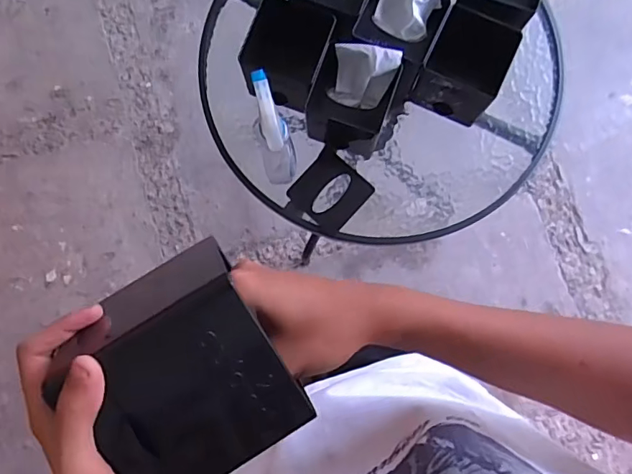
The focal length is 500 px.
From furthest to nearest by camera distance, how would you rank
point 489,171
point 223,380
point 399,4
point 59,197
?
1. point 59,197
2. point 489,171
3. point 399,4
4. point 223,380

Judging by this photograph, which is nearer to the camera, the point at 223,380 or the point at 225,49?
the point at 223,380

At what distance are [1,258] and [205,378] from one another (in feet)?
4.854

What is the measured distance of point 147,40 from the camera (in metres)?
1.579

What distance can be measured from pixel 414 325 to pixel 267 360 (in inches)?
3.93

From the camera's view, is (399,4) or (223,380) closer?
(223,380)

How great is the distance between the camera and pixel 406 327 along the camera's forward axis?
0.326 meters

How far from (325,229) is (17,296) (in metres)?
1.139

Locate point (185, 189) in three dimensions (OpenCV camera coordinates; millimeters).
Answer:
(-392, -143, 1508)

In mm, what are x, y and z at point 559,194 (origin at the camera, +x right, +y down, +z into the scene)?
(740, -130, 1524)

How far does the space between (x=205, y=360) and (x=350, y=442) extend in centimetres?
18.2

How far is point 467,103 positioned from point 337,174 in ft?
0.727

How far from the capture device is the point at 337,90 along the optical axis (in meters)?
0.743

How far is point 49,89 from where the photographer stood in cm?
154.2

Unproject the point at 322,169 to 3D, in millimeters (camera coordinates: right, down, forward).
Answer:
(10, -107, 799)

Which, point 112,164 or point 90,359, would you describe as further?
point 112,164

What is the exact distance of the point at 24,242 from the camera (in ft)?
4.878

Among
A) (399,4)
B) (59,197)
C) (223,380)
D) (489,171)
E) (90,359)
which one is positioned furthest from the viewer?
(59,197)

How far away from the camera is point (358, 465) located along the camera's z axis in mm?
374

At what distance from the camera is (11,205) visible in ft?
4.912

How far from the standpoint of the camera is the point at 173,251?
1499mm

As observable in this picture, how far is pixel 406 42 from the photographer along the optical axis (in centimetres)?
74.5

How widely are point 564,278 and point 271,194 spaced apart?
107.3cm
